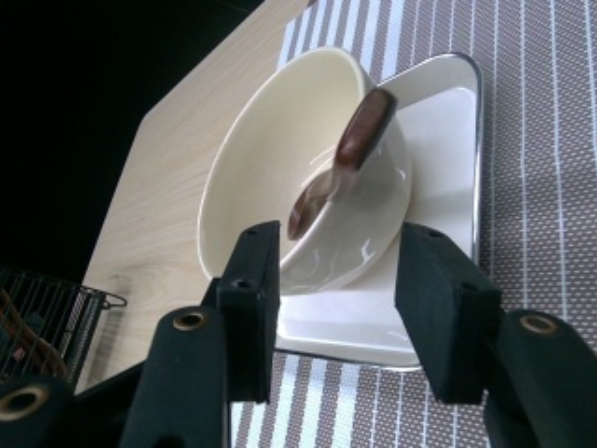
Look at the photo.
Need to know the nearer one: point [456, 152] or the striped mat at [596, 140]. The striped mat at [596, 140].
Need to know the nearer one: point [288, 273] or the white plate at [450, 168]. Point [288, 273].
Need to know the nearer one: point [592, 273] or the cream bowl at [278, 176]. Point [592, 273].
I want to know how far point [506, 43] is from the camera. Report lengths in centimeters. 19.6 centimeters.
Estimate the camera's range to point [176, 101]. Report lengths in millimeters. 641 millimeters.
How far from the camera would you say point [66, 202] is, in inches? 46.8 inches.
